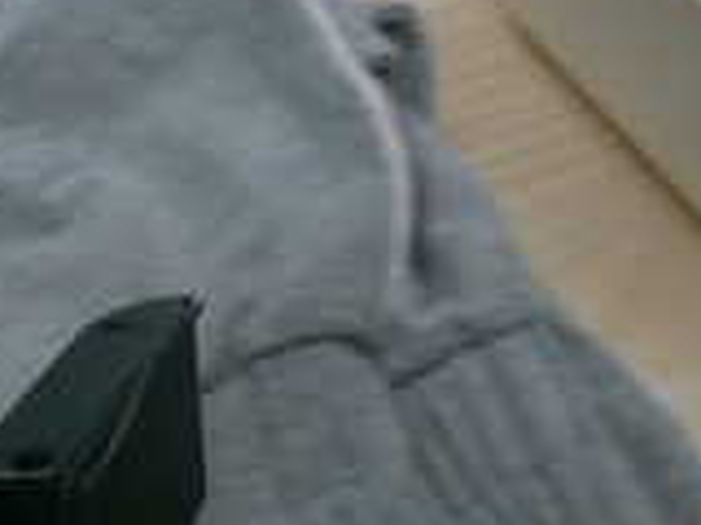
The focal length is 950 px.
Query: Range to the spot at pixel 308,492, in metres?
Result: That's 0.147 m.
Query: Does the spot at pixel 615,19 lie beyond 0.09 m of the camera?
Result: Yes
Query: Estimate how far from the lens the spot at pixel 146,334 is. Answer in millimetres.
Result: Roughly 90 mm from the viewpoint.
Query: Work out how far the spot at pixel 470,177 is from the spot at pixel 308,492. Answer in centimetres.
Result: It comes to 7.0 cm.
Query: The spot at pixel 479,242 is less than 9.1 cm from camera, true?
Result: No
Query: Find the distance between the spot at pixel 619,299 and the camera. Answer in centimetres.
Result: Around 19.2 cm.
